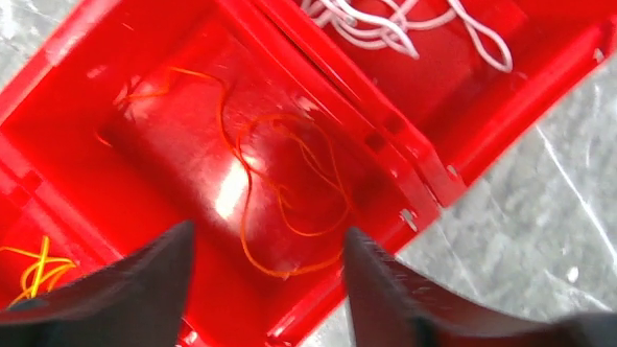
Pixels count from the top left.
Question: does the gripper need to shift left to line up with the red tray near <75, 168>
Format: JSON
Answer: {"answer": true}

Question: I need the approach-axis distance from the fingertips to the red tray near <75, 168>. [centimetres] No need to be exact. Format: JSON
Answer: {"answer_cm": 4}

